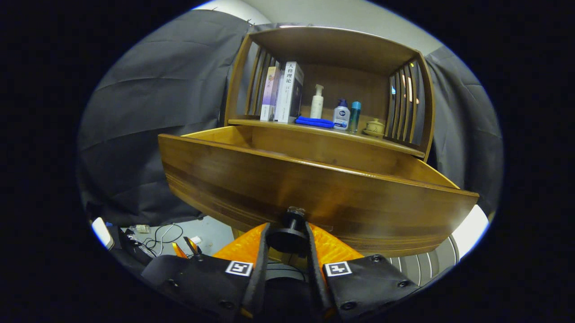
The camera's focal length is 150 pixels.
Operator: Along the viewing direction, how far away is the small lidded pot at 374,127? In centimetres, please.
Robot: That's 48.0 cm.
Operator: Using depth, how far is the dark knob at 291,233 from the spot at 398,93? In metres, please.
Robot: Close to 0.638 m.
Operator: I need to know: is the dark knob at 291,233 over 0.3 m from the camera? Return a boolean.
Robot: false
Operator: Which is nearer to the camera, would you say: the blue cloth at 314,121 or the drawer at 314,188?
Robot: Should be the drawer.
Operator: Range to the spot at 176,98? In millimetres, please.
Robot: The spot at 176,98 sits about 564 mm away.
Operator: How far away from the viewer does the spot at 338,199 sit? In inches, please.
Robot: I'd say 4.8 in.
